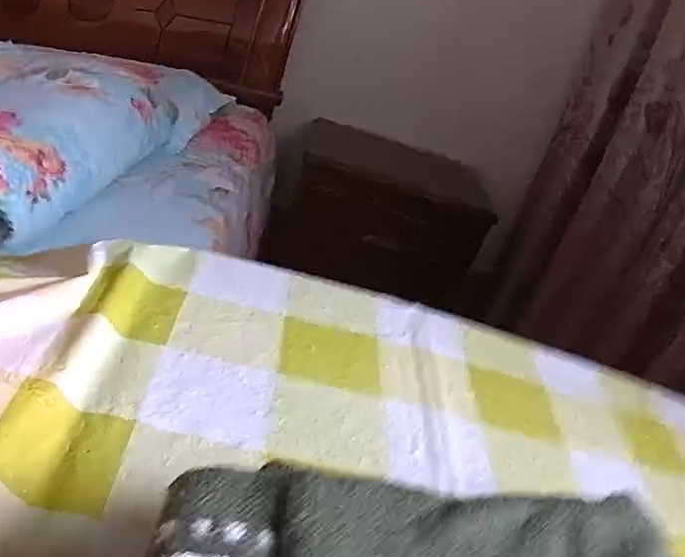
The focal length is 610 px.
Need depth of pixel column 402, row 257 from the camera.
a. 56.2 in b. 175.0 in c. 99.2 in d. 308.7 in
a.
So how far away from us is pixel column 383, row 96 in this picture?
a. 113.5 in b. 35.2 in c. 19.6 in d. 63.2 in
d.
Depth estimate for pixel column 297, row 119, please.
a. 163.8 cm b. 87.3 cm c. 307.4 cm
a.
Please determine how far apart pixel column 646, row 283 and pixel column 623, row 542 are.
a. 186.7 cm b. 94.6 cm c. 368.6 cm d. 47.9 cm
b.
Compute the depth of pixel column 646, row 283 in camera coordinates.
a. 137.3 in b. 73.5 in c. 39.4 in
c.
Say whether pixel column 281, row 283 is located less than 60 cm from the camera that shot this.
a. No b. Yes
b.
